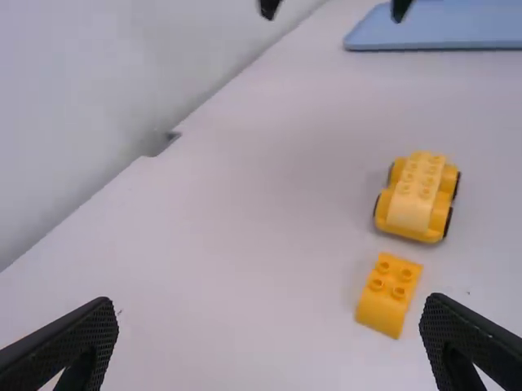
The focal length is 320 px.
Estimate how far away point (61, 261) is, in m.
0.346
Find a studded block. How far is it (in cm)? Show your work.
Position in the image: (390, 296)
Endpoints: (375, 330), (400, 258)
Size in pixels = sqrt((400 - 375)^2 + (330 - 258)^2) = 76 px
Real size: about 5.7 cm
Distance from the camera = focal length * real size / size in pixels = 320 * 5.7 / 76 = 24.0 cm
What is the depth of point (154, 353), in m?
0.250
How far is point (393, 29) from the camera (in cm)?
62.8
